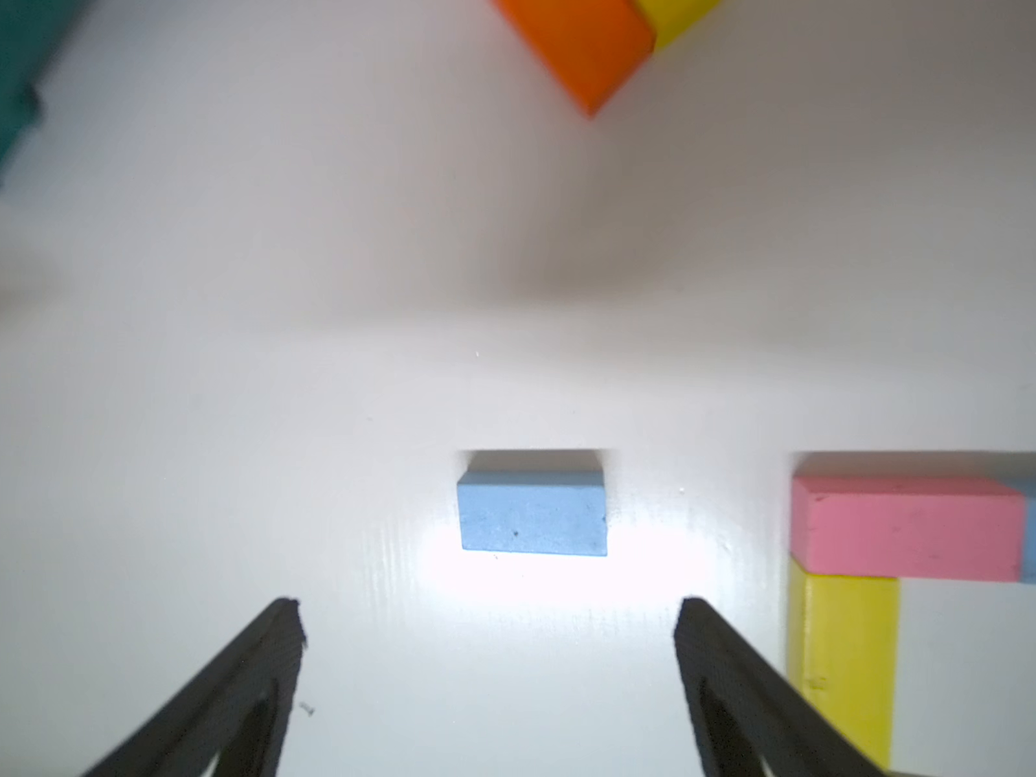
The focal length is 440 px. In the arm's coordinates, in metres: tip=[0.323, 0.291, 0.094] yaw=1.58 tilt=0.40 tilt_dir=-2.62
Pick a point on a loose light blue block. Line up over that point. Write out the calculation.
Loose light blue block: pixel (531, 511)
Going straight down, the gripper lands at: (525, 495)
Error right in the image ≈ 0.003 m
Error up in the image ≈ -0.006 m
Image right, in the arm's axes = (cos(yaw), sin(yaw)) = (cos(1.58), sin(1.58)) = (-0.009, 1.000)
Image up, in the arm's axes = (-sin(yaw), cos(yaw)) = (-1.000, -0.009)
Move = error right * image right + error up * image up = 0.003 * (-0.009, 1.000) + (-0.006) * (-1.000, -0.009) = (0.006, 0.003) m
New position = tip + move = (0.323, 0.291) + (0.006, 0.003) = (0.329, 0.294) m
Length of the move = sqrt(0.006^2 + 0.003^2) = 0.007 m
Lined up before moving (within 0.02 m)? 0.007 < 0.02, so yes
